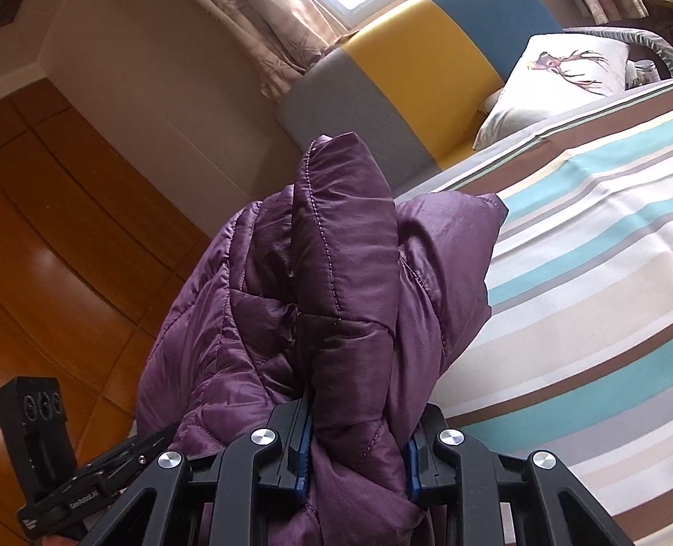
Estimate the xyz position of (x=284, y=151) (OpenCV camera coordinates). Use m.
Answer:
(-0.256, -0.594, 1.411)

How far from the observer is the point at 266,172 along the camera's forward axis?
1.492 metres

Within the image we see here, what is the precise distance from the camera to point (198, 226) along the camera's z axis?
1742mm

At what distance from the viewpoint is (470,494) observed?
5.2cm

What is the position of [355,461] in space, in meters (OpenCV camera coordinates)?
(0.005, 0.056, 0.080)

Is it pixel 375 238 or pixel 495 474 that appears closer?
pixel 495 474

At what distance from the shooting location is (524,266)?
200 millimetres

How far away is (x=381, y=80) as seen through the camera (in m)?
0.916

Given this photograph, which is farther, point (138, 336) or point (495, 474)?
point (138, 336)

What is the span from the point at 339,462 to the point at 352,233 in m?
0.076

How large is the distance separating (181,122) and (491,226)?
171.4cm

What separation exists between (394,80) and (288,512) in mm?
1133

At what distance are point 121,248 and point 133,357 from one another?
556 mm

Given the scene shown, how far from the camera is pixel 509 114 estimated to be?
53.7 centimetres

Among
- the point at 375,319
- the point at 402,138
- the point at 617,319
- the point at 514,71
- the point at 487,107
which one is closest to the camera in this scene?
the point at 375,319

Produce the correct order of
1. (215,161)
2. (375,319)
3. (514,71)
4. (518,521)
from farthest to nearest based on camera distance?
(215,161) > (514,71) > (375,319) > (518,521)

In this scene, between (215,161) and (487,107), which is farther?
(215,161)

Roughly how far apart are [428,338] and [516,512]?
0.214ft

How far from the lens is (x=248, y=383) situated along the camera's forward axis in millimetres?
120

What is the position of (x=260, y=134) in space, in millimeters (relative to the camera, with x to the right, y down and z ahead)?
(-372, -680, 1370)

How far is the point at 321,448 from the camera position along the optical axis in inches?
3.42

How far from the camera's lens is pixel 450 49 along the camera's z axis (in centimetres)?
79.9

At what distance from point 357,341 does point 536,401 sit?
11.9 cm
